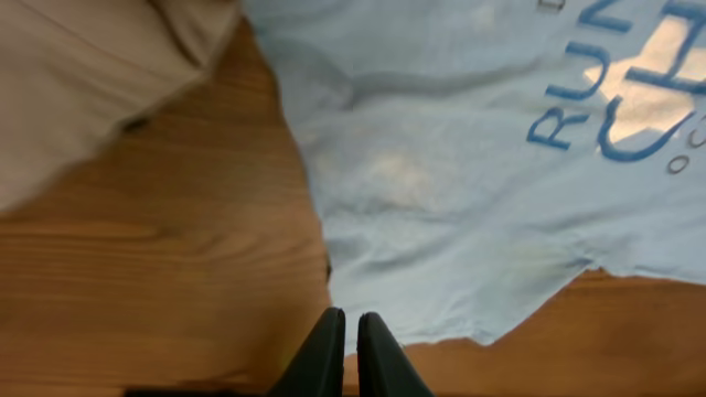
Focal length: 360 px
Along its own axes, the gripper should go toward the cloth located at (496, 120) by 0.087m to the right and 0.020m up.
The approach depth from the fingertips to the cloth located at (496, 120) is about 0.144m.
